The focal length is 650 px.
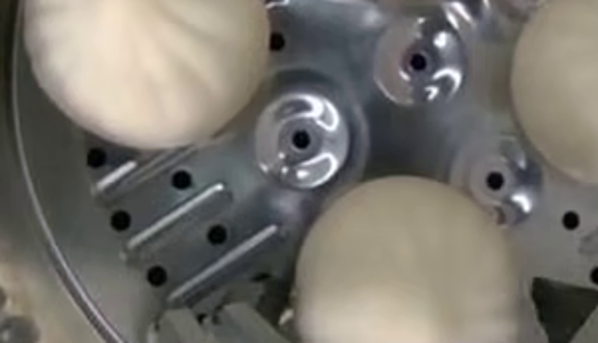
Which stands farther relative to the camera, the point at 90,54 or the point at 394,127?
the point at 394,127

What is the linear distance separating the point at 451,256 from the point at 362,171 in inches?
1.72

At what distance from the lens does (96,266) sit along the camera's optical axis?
0.235 metres

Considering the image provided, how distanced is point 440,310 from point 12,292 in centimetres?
12.9

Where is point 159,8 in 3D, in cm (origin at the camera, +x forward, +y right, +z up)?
(19.4, -4.0, 4.8)

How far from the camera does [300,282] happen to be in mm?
236

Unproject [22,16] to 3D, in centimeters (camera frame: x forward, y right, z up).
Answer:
(23.3, -9.4, 5.3)

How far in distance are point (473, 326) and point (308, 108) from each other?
0.095 metres

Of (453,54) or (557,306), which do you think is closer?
(557,306)

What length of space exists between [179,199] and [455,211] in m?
0.098

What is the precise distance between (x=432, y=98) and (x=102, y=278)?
13.1cm

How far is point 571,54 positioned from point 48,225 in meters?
0.182

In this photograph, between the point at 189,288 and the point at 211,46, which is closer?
the point at 211,46

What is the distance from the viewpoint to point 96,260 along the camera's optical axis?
23.5 centimetres

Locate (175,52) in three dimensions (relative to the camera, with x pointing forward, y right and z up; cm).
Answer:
(19.7, -3.6, 3.5)

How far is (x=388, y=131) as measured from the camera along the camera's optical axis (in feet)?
0.769

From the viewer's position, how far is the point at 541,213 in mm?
230

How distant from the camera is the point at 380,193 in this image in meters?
0.232

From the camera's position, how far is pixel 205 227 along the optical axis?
0.237 m

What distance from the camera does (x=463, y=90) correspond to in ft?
0.763

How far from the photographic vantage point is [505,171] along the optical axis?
23.1 cm
